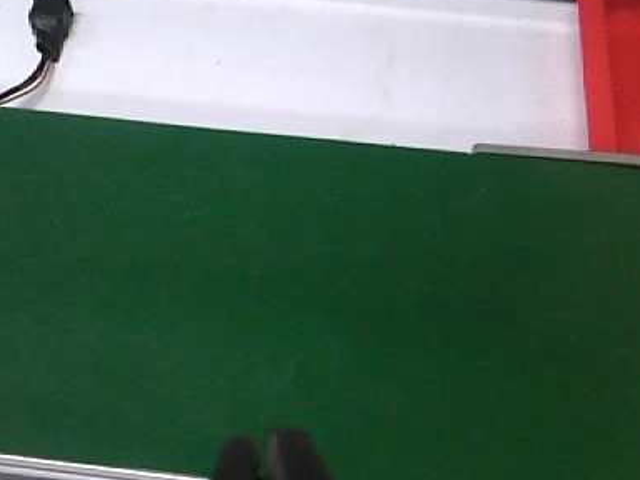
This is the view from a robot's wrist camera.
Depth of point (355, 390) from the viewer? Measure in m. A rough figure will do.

It's about 0.29 m away.

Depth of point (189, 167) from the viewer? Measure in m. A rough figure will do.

It's about 0.33 m away.

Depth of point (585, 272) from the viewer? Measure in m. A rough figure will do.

It's about 0.31 m away.

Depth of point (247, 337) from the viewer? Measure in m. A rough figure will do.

It's about 0.29 m away.

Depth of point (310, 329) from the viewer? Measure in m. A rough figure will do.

It's about 0.30 m away.

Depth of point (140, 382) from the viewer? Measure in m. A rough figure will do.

It's about 0.28 m away.

